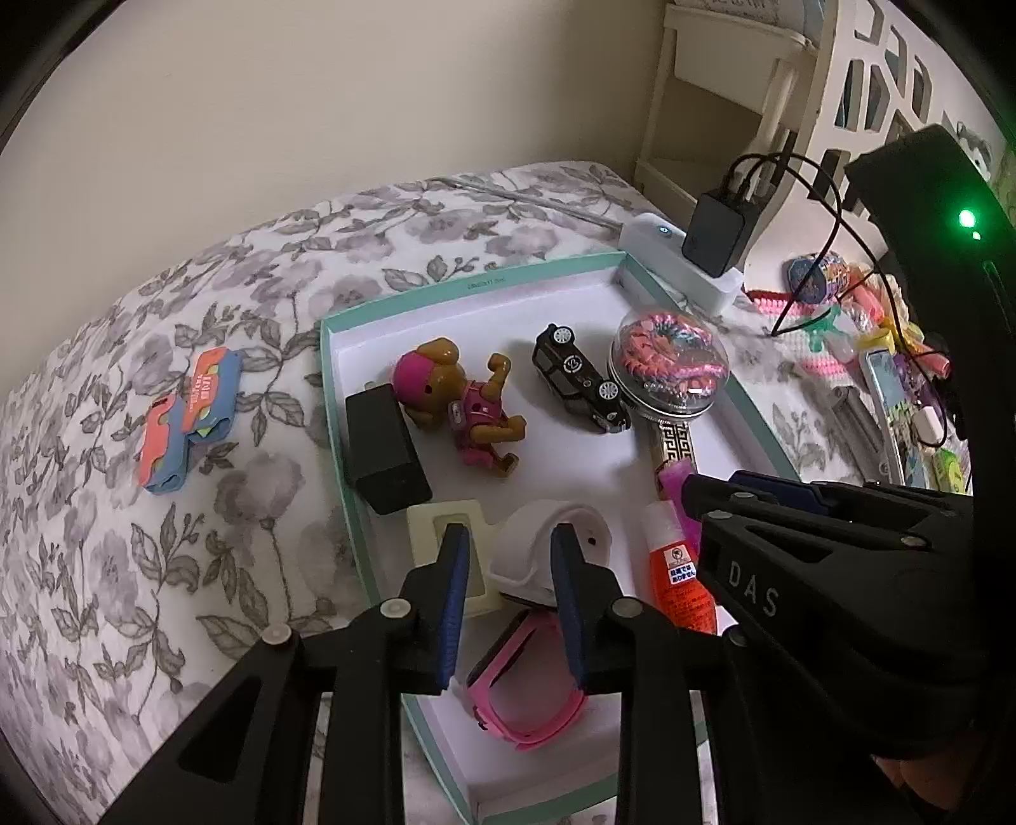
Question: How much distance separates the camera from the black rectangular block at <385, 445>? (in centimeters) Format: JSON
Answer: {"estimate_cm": 16.8}

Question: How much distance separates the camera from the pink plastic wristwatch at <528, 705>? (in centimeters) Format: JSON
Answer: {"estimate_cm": 14.8}

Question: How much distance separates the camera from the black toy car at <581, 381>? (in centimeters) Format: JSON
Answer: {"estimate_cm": 20.2}

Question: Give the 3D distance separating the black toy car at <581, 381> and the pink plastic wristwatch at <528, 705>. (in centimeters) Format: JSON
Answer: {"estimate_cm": 16.4}

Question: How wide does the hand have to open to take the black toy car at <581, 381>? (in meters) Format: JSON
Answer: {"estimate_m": 0.025}

